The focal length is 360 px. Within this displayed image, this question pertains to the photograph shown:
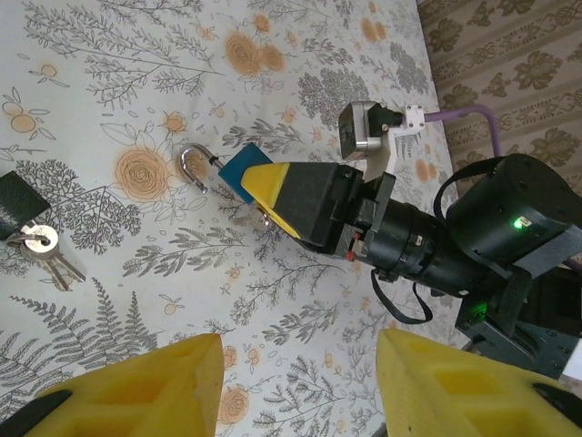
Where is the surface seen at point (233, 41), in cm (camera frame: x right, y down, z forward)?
(-6.1, -17.9, 35.4)

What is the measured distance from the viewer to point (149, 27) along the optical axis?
0.961 feet

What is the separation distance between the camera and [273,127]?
1.223 ft

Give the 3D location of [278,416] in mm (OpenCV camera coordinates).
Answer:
(-14, 178, 317)

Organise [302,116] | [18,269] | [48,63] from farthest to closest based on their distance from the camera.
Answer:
[302,116]
[48,63]
[18,269]

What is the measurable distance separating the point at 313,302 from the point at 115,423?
31.9 centimetres

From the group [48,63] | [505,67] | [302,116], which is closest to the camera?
[48,63]

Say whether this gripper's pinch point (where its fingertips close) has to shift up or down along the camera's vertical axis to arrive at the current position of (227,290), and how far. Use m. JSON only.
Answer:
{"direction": "down", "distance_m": 0.027}

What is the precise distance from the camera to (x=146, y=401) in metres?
0.069

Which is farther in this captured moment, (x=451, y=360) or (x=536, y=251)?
(x=536, y=251)

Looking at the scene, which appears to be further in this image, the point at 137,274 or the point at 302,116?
the point at 302,116

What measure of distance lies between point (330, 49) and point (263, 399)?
422mm

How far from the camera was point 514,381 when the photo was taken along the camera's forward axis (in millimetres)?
64

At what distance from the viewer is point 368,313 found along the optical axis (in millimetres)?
432

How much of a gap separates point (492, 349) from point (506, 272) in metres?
0.057

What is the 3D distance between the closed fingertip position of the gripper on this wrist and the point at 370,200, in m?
0.161

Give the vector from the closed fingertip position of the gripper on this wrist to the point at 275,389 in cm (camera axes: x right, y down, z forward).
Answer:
(-1.9, 12.0, 22.6)

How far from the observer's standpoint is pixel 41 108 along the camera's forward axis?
0.230m

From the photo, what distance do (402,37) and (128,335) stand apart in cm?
64.0

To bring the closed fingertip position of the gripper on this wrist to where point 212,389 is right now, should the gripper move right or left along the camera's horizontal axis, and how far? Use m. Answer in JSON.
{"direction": "left", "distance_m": 0.022}

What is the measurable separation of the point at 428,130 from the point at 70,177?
1.912 ft

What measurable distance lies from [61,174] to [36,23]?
0.342 ft

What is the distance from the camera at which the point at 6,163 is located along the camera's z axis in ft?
0.698

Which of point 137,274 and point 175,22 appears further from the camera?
point 175,22

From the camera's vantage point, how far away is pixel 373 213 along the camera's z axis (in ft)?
0.784

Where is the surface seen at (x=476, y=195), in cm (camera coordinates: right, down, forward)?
(12.3, -1.6, 23.7)

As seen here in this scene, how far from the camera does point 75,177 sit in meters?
0.237
